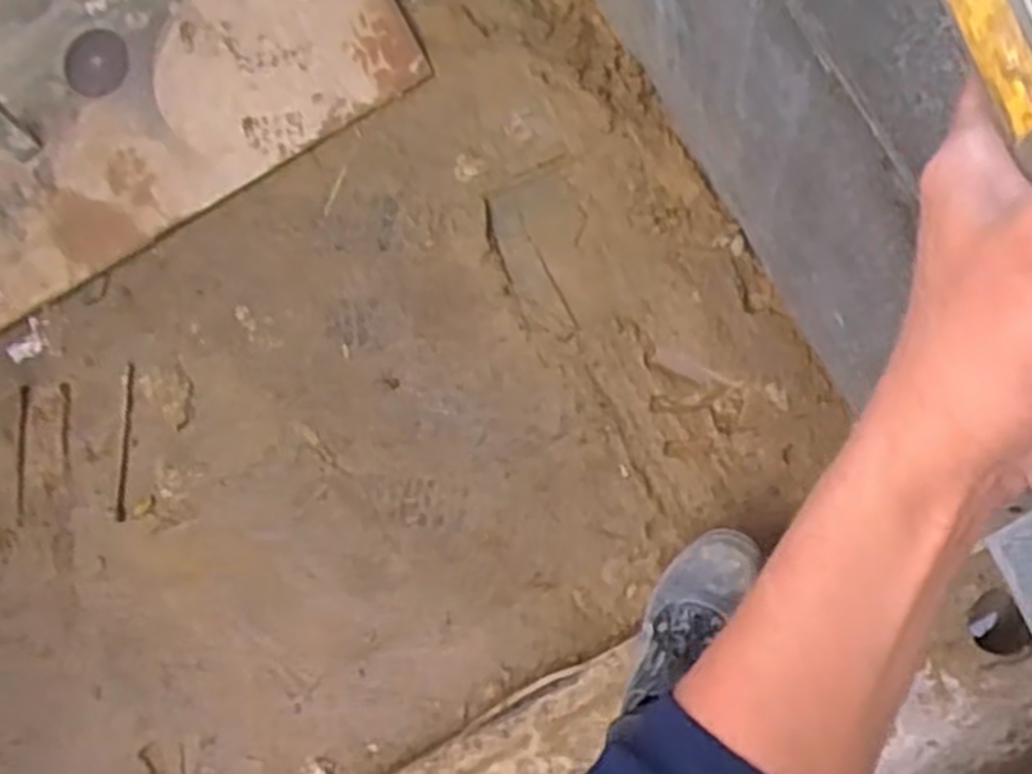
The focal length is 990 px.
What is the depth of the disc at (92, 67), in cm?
142.2
